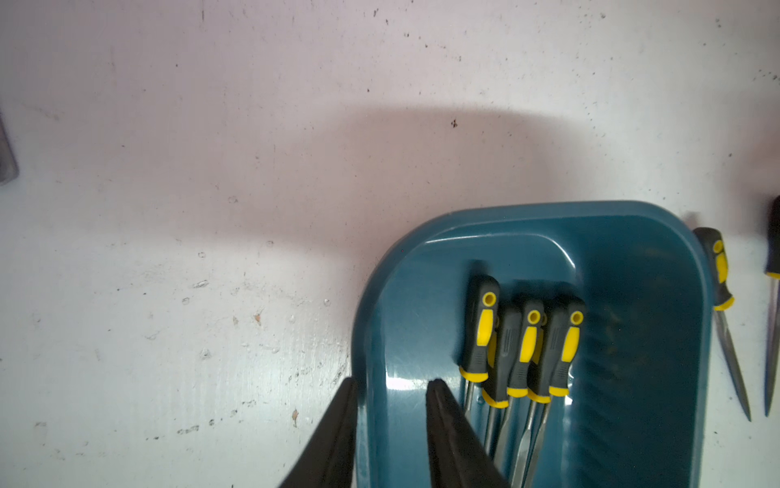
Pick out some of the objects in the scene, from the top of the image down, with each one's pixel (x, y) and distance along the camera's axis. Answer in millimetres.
- black yellow handled file: [531, 310]; 165 mm
- black yellow handled file: [481, 314]; 164 mm
- black yellow handled file: [557, 341]; 167 mm
- black yellow handled file: [503, 345]; 166 mm
- blue plastic bin: [632, 415]; 162 mm

